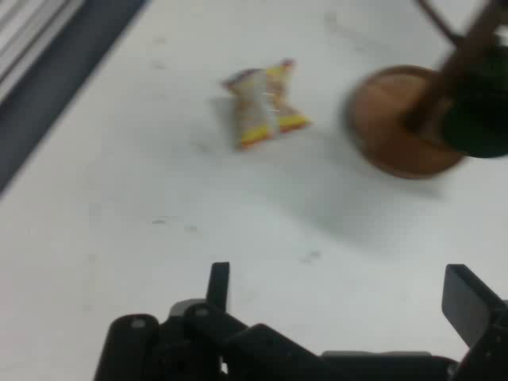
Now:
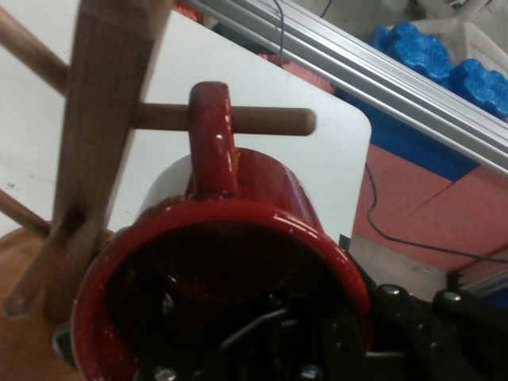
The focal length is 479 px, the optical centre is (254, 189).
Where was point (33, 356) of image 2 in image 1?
[392, 140]
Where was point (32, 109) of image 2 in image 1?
out of view
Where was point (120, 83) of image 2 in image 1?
out of view
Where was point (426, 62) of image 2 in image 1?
out of view
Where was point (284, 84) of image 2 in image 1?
out of view
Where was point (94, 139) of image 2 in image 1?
out of view
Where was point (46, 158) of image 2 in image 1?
[367, 22]
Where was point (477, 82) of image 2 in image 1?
out of view
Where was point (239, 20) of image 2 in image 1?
out of view
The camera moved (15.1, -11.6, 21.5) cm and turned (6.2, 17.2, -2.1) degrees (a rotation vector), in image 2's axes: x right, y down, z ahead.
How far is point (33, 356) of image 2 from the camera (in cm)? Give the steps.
Same point in image 1: (392, 140)
Lens distortion: small
Without the rotation = (392, 140) rotated by (-6.2, -17.2, 2.1) degrees = (245, 196)
Parallax in x = 245 − 33 = 212 px
Pixels from centre = 245 − 254 = -9 px
Depth = (focal length × move right − pixels from centre × move ahead) / parallax = (479 × 15.1 − (-9) × 21.5) / 212 = (7232.9 − (-193.5)) / 212 = 7426.4 / 212 = 35.0 cm
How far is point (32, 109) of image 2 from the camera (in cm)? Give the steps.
Same point in image 1: out of view, so can't triangulate
Estimated depth ≈ 46.7 cm
